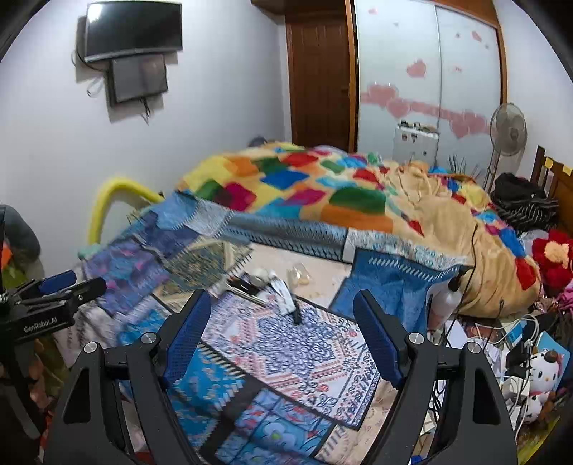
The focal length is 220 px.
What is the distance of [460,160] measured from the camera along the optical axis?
1.459 m

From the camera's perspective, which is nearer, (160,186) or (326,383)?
(326,383)

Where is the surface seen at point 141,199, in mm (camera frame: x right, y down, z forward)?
(-877, -241, 1198)

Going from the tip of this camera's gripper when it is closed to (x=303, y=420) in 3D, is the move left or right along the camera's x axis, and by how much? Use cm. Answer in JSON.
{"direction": "right", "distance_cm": 3.0}

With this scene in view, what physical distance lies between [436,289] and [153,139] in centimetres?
155.9

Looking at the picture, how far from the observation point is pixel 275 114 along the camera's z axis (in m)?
2.429

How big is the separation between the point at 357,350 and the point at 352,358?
0.68 inches

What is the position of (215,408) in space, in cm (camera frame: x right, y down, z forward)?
(-9.4, 25.1, 24.0)

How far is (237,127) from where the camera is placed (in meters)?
1.869

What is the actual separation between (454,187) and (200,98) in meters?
1.766

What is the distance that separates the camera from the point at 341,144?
8.290 ft

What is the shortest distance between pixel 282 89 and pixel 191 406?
9.994ft

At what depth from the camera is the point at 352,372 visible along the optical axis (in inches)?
10.65

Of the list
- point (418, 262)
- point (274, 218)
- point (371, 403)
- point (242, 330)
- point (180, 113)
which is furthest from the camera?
point (180, 113)

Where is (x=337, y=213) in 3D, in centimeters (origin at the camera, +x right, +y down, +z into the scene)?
(14.2, -5.8, 53.1)

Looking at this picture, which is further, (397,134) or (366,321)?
(397,134)

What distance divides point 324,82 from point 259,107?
887 mm

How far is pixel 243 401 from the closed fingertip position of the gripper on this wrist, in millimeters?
234

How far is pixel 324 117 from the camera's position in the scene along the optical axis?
2.424 metres

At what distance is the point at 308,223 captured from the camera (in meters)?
0.545

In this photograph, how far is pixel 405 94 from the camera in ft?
4.615

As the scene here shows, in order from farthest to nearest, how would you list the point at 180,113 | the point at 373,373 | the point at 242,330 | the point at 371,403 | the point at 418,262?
the point at 180,113
the point at 418,262
the point at 242,330
the point at 373,373
the point at 371,403

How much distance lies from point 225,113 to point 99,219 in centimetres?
134.4

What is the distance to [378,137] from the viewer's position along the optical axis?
1.750 metres

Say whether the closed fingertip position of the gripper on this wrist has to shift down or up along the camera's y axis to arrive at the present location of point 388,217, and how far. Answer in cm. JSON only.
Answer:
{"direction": "up", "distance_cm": 8.5}

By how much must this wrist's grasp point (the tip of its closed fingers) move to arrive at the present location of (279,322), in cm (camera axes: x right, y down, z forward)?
(-0.1, 10.8, 22.6)

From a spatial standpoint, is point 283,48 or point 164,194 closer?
point 164,194
